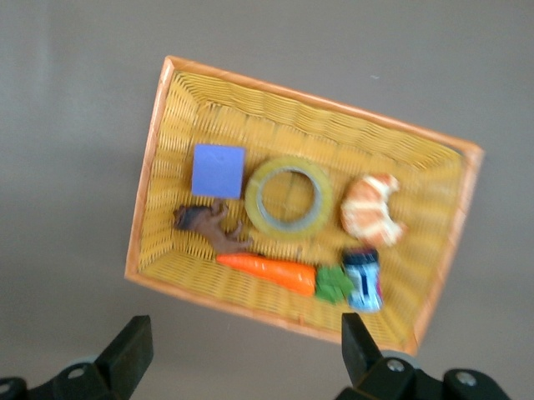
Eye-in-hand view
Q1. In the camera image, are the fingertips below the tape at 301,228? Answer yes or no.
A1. yes

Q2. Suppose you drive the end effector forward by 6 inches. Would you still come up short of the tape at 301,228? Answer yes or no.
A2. yes

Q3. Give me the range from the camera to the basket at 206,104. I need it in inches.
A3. 17.0 inches

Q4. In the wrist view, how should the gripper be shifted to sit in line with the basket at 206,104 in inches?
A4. left 2.8 inches and up 6.2 inches

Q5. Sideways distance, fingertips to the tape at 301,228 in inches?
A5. right 2.3 inches

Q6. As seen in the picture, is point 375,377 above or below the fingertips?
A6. below

